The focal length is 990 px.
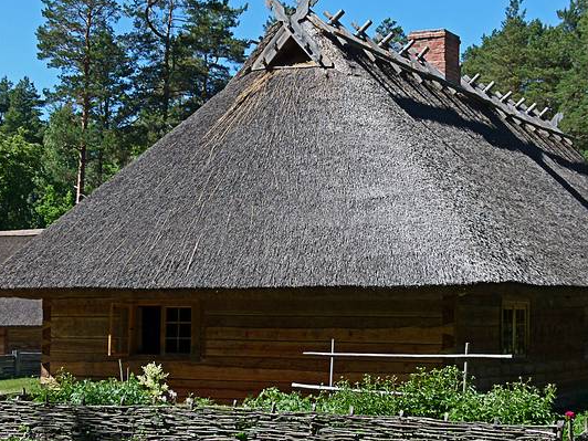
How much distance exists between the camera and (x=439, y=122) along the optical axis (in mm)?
19806

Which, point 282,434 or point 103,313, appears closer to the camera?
point 282,434

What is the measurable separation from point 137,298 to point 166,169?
2806 millimetres

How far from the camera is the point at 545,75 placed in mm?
52495

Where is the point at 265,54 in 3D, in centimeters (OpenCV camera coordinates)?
(-60, -351, 2087)

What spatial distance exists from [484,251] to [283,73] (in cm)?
757

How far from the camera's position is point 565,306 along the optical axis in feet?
62.9

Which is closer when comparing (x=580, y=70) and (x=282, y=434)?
(x=282, y=434)

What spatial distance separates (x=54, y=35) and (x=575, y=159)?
26775 millimetres

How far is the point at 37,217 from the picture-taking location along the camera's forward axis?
57894 mm

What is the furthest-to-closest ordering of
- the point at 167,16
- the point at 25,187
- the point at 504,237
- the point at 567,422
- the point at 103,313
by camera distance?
the point at 25,187, the point at 167,16, the point at 103,313, the point at 504,237, the point at 567,422

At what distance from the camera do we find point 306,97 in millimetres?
19189

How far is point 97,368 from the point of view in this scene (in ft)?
60.4

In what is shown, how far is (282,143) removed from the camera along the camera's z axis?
1813cm

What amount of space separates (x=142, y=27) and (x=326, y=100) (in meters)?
28.5

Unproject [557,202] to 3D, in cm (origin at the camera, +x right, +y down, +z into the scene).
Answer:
(518, -35, 1931)

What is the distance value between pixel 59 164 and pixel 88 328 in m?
41.5

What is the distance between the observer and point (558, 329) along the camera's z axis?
18830 mm

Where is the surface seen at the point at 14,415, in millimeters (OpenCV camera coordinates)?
(-3907, 2724, 13930)

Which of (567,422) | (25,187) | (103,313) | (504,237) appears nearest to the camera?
(567,422)

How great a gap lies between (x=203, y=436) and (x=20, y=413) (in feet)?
9.29

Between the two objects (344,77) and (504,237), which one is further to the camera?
(344,77)

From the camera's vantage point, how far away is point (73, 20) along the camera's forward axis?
45550 millimetres
